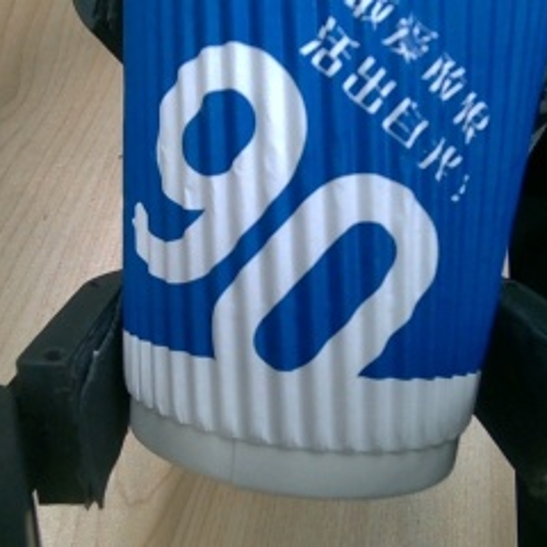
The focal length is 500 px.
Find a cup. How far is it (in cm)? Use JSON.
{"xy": [329, 121], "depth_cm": 5.6}
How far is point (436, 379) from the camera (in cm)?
6.5
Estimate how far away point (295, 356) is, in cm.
6.2
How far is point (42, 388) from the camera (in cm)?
6.6
